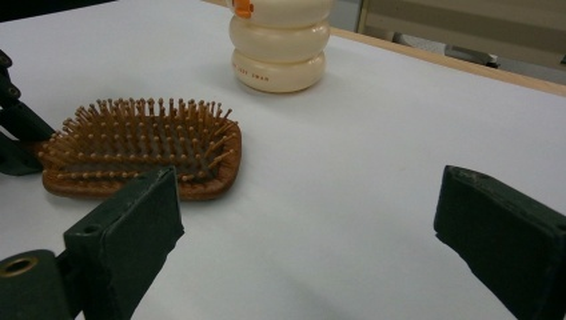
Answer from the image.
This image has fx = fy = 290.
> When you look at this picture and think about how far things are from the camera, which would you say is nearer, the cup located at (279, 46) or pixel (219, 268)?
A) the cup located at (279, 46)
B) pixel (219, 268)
B) pixel (219, 268)
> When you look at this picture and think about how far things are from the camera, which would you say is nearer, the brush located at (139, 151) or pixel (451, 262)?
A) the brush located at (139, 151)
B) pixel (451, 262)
B) pixel (451, 262)
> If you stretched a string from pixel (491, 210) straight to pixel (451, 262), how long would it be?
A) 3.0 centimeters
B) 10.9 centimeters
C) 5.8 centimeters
B) 10.9 centimeters
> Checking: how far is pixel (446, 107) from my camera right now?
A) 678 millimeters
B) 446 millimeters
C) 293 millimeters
C) 293 millimeters
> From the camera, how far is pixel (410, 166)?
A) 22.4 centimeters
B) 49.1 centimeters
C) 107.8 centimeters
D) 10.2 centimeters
A) 22.4 centimeters
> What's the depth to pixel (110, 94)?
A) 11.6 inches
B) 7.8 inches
A) 11.6 inches
